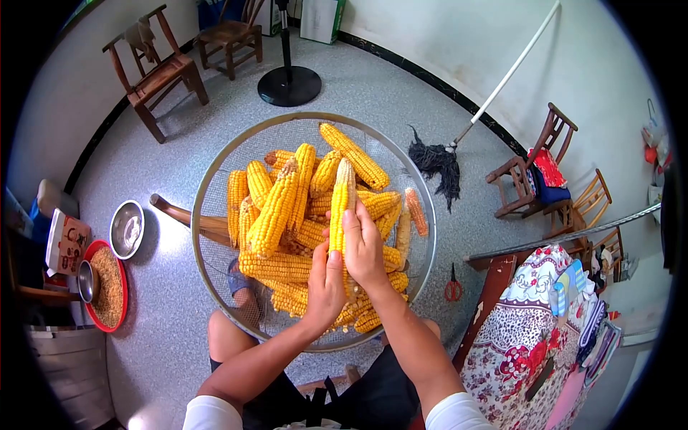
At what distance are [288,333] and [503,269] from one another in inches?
32.69

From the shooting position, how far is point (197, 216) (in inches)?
14.39

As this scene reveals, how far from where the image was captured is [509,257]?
68.4cm

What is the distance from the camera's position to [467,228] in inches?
40.08

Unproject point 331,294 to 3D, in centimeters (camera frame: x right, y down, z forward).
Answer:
(-1.5, 10.9, 30.0)

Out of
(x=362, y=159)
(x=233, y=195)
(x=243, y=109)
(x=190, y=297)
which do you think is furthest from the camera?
(x=243, y=109)

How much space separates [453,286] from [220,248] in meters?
1.04

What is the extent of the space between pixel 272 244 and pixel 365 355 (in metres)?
0.70

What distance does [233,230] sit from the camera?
1.384 feet

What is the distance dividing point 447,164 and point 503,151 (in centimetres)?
72.3

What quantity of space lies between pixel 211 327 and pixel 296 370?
563 millimetres

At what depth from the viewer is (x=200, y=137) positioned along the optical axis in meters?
0.91

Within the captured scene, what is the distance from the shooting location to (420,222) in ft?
1.58

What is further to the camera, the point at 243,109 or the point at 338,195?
the point at 243,109

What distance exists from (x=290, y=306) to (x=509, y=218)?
1356mm

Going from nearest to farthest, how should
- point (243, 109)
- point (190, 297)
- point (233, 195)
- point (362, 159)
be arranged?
point (233, 195) < point (362, 159) < point (190, 297) < point (243, 109)

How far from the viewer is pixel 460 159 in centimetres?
113.3

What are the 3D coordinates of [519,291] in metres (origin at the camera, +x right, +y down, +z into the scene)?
(0.600, 0.253, 0.536)

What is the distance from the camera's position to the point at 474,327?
0.66 meters

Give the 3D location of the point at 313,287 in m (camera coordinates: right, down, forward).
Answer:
(-0.042, 0.103, 0.312)

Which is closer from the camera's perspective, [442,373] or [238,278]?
[442,373]

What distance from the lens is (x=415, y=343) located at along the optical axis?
28.9cm

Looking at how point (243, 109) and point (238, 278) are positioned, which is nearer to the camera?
point (238, 278)
